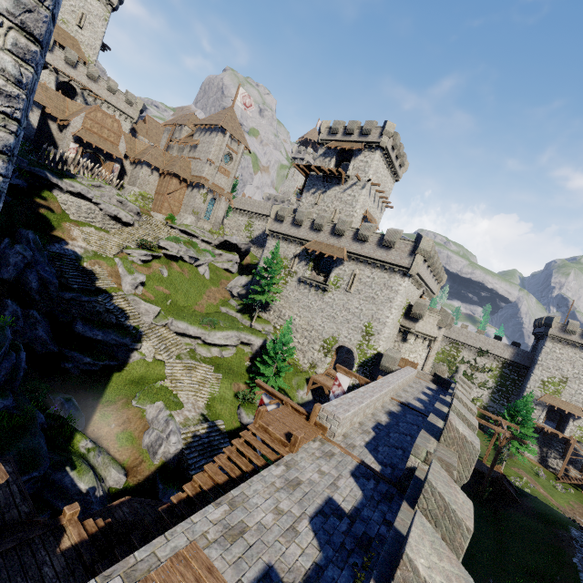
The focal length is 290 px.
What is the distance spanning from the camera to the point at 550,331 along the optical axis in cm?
4794

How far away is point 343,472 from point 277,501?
316 centimetres

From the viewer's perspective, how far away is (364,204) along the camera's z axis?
41.3m

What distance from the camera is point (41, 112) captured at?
34.4 m

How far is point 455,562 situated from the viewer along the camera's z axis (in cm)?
545

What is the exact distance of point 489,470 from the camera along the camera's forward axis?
30344mm

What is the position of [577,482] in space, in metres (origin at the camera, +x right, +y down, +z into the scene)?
(41.19, 27.44, 41.91)

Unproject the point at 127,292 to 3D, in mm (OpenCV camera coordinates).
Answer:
(-15882, 133, 28312)

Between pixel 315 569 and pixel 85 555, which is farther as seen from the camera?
pixel 85 555

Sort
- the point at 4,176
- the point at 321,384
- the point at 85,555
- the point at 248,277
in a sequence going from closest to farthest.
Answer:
the point at 4,176 → the point at 85,555 → the point at 321,384 → the point at 248,277

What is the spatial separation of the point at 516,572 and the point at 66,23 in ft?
279

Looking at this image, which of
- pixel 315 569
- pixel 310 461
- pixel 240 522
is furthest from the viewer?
pixel 310 461

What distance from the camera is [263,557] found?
604cm

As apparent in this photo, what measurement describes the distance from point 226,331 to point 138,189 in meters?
28.0

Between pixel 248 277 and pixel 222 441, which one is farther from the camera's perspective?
pixel 248 277

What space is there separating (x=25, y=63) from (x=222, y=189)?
46804 mm

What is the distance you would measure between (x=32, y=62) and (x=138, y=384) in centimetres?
2377

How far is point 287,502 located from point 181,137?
181ft

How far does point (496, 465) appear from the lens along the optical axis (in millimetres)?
33469

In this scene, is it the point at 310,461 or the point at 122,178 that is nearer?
the point at 310,461

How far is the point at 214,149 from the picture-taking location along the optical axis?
44719mm

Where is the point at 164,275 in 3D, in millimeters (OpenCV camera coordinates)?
(-14577, -1829, 33438)

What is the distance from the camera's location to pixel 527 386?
48.8 meters
